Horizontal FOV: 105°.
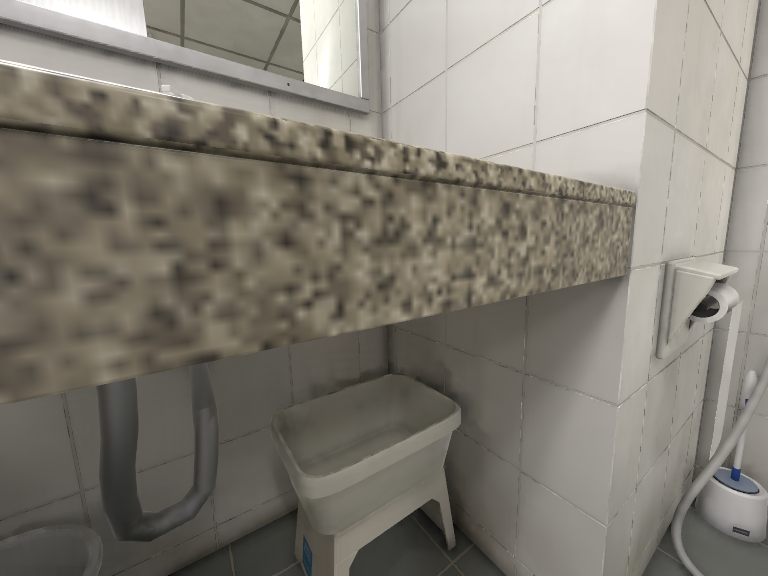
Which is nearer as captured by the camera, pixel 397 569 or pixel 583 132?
pixel 583 132

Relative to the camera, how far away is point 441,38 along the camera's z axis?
61.9cm

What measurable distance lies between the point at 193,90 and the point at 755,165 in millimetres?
1244

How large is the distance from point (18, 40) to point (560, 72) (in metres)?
0.821

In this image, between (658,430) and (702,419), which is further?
(702,419)

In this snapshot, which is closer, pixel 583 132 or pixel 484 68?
pixel 583 132

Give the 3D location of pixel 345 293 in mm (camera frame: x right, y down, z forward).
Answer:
(-21, 3, 164)

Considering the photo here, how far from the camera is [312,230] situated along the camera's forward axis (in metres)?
0.150

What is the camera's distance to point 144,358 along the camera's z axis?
117 millimetres

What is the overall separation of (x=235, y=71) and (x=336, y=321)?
68.7cm

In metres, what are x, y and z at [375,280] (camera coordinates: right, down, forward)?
(-0.005, -0.004, 0.175)

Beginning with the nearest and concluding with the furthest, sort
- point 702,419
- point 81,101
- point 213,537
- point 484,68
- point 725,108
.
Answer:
point 81,101 < point 484,68 < point 725,108 < point 213,537 < point 702,419

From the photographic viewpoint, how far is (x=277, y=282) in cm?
14.3

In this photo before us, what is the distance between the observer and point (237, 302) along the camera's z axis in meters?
0.134

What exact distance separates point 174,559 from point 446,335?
2.528 ft

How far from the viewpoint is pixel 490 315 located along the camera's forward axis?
589mm

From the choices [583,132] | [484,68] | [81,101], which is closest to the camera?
[81,101]

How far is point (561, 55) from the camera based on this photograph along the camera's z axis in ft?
1.439

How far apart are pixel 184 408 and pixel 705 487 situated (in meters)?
1.246

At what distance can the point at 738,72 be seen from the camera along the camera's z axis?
62.9 centimetres

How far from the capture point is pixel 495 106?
0.534 metres

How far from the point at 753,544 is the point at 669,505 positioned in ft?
0.594

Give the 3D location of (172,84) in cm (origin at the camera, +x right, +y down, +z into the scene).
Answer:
(-39.8, -38.3, 55.9)
